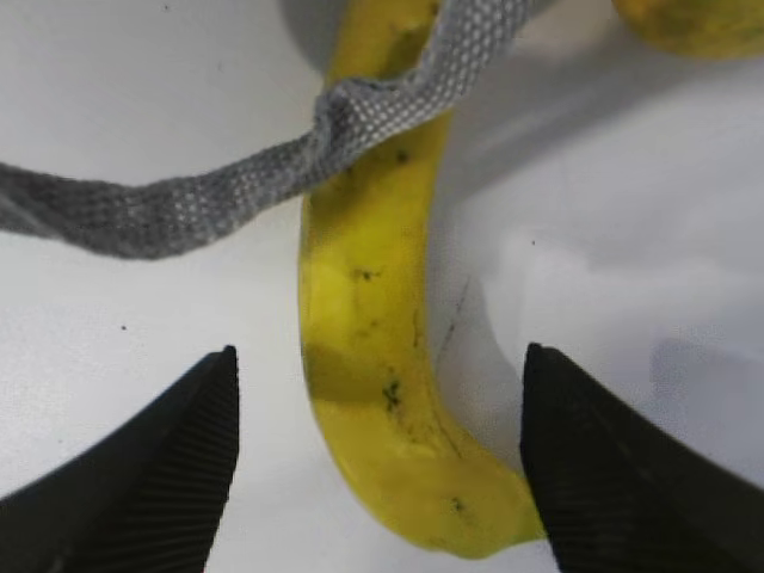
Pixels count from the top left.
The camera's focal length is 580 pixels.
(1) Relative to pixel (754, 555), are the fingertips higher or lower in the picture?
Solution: The fingertips are higher in the picture.
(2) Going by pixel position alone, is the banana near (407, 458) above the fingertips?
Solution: No.
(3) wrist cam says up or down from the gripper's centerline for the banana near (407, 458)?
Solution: Shift down.
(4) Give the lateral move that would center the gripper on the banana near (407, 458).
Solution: About 0.7 centimetres to the right.
